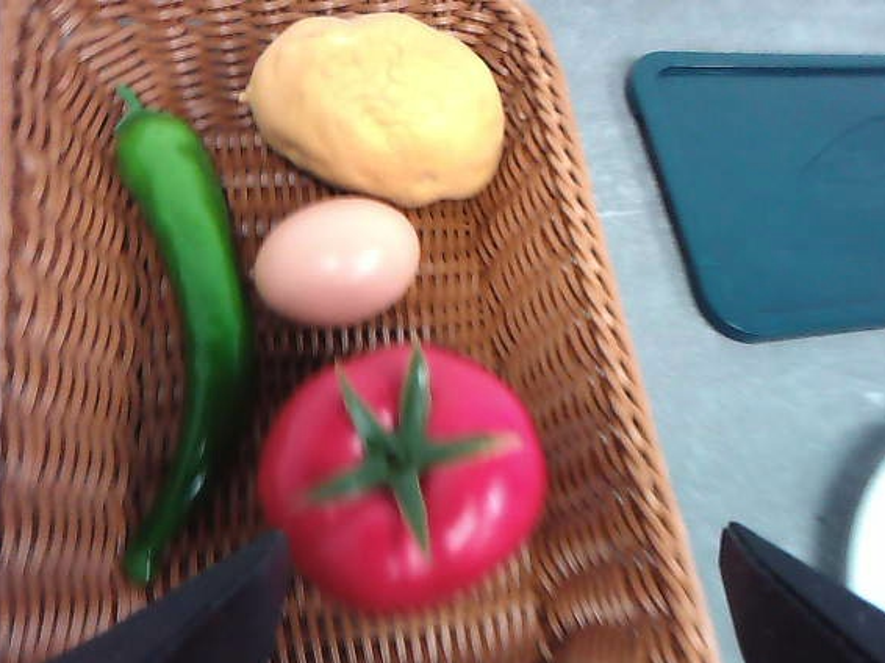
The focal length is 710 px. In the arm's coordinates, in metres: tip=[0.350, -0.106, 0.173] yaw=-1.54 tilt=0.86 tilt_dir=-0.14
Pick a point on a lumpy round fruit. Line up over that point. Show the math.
Lumpy round fruit: pixel (380, 103)
Going straight down, the gripper lands at: (435, 649)
Offset right in the image ≈ -0.035 m
Offset up in the image ≈ 0.173 m
Image right, in the arm's axes = (cos(yaw), sin(yaw)) = (cos(-1.54), sin(-1.54)) = (0.031, -1.000)
Image up, in the arm's axes = (-sin(yaw), cos(yaw)) = (1.000, 0.031)
Move = offset right * image right + offset up * image up = -0.035 * (0.031, -1.000) + 0.173 * (1.000, 0.031) = (0.172, 0.040) m
Goal = tip + move = (0.350, -0.106) + (0.172, 0.040) = (0.522, -0.066) m
Distance to move = sqrt(0.172^2 + 0.040^2) = 0.177 m
Lined up already (within 0.02 m)? 0.177 >= 0.02, so no
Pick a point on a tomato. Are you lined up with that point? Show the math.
Tomato: pixel (402, 474)
Going straight down, the gripper lands at: (435, 649)
Offset right in the image ≈ -0.018 m
Offset up in the image ≈ 0.035 m
Image right, in the arm's axes = (cos(yaw), sin(yaw)) = (cos(-1.54), sin(-1.54)) = (0.031, -1.000)
Image up, in the arm's axes = (-sin(yaw), cos(yaw)) = (1.000, 0.031)
Move = offset right * image right + offset up * image up = -0.018 * (0.031, -1.000) + 0.035 * (1.000, 0.031) = (0.034, 0.019) m
Goal = tip + move = (0.350, -0.106) + (0.034, 0.019) = (0.384, -0.087) m
Distance to move = sqrt(0.034^2 + 0.019^2) = 0.039 m
Lined up (within 0.02 m)? 0.039 >= 0.02, so no
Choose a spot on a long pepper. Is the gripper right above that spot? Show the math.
Long pepper: pixel (191, 329)
Going straight down, the gripper lands at: (435, 649)
Offset right in the image ≈ -0.090 m
Offset up in the image ≈ 0.096 m
Image right, in the arm's axes = (cos(yaw), sin(yaw)) = (cos(-1.54), sin(-1.54)) = (0.031, -1.000)
Image up, in the arm's axes = (-sin(yaw), cos(yaw)) = (1.000, 0.031)
Move = offset right * image right + offset up * image up = -0.090 * (0.031, -1.000) + 0.096 * (1.000, 0.031) = (0.093, 0.093) m
Goal = tip + move = (0.350, -0.106) + (0.093, 0.093) = (0.443, -0.013) m
Distance to move = sqrt(0.093^2 + 0.093^2) = 0.132 m
Lined up (within 0.02 m)? 0.132 >= 0.02, so no
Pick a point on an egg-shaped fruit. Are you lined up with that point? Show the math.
Egg-shaped fruit: pixel (336, 258)
Going straight down, the gripper lands at: (435, 649)
Offset right in the image ≈ -0.045 m
Offset up in the image ≈ 0.121 m
Image right, in the arm's axes = (cos(yaw), sin(yaw)) = (cos(-1.54), sin(-1.54)) = (0.031, -1.000)
Image up, in the arm's axes = (-sin(yaw), cos(yaw)) = (1.000, 0.031)
Move = offset right * image right + offset up * image up = -0.045 * (0.031, -1.000) + 0.121 * (1.000, 0.031) = (0.120, 0.049) m
Goal = tip + move = (0.350, -0.106) + (0.120, 0.049) = (0.470, -0.057) m
Distance to move = sqrt(0.120^2 + 0.049^2) = 0.130 m
Lined up (within 0.02 m)? 0.130 >= 0.02, so no
